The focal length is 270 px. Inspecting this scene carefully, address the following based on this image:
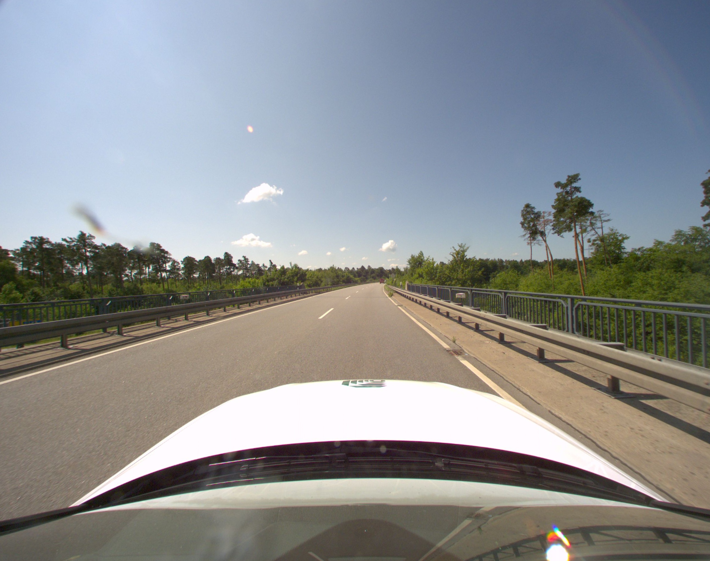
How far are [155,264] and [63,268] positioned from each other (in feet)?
79.5

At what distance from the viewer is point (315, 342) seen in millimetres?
6635

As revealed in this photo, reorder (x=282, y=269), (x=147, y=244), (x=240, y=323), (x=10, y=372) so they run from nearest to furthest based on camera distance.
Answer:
(x=10, y=372) < (x=240, y=323) < (x=282, y=269) < (x=147, y=244)

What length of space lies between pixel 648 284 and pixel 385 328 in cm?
4192

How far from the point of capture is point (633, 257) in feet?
196

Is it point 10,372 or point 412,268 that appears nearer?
point 10,372

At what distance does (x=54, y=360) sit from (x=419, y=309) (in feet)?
38.1

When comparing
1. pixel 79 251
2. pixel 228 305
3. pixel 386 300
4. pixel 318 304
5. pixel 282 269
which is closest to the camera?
pixel 228 305

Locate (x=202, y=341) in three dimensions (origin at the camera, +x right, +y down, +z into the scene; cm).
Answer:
(-401, 157, 678)

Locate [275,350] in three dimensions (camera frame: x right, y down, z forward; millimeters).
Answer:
(-1866, 1565, 5865)

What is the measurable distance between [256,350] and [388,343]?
3.02 meters

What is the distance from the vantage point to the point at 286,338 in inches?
280

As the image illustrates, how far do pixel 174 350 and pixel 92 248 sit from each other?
8541 cm

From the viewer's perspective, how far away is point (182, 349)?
601 centimetres

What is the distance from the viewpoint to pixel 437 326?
27.3ft

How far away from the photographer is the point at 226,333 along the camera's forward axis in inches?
308

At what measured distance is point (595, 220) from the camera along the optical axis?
55.3 m

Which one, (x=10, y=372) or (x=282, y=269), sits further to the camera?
(x=282, y=269)

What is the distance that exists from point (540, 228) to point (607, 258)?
20.9 meters

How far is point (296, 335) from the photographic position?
7.55 m

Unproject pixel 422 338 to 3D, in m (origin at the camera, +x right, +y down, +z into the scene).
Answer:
(1.65, 1.53, 6.98)

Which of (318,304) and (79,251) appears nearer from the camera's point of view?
(318,304)

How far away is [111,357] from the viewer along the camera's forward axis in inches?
215
